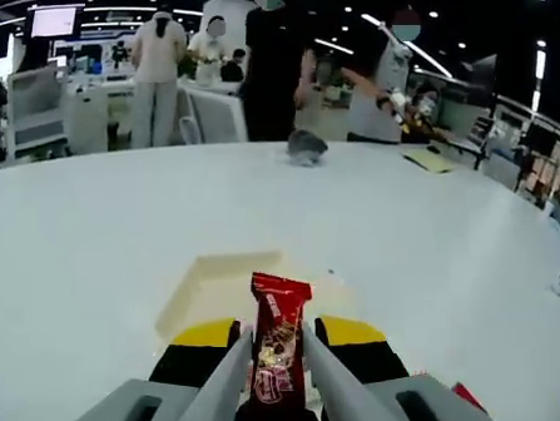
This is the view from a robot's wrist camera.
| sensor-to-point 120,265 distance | 30.9 centimeters. |
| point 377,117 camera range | 123.8 centimeters. |
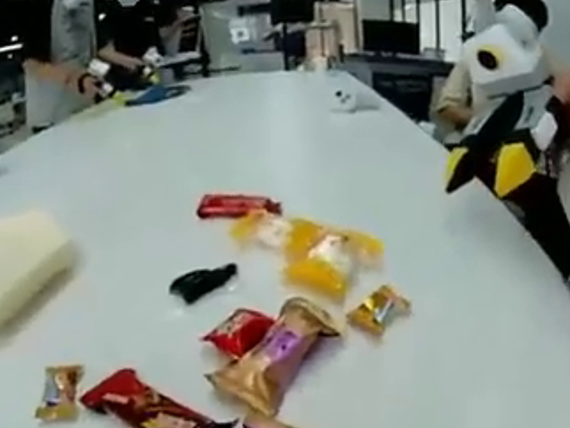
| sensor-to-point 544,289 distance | 25.7 centimeters. |
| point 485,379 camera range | 18.4 centimeters. |
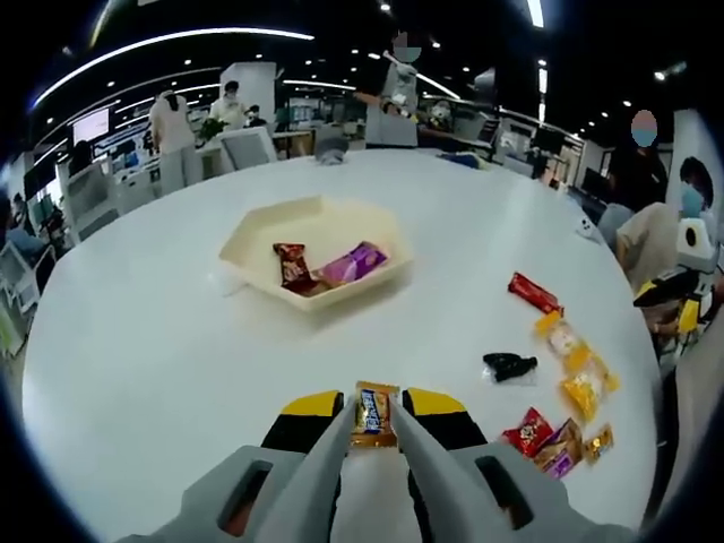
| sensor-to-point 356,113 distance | 437.8 centimeters. |
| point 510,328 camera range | 20.5 centimeters. |
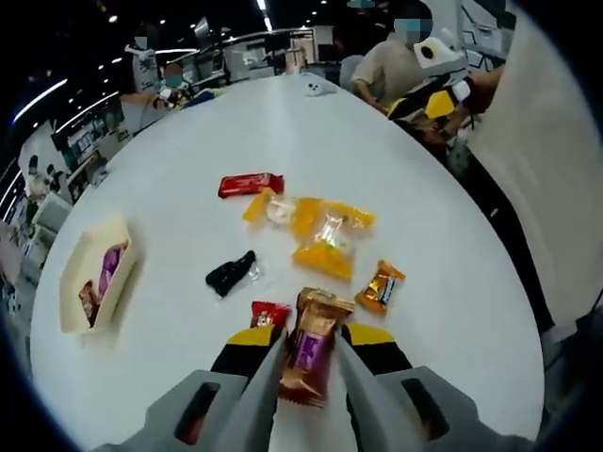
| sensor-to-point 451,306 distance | 13.0 centimeters. |
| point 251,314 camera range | 14.5 centimeters. |
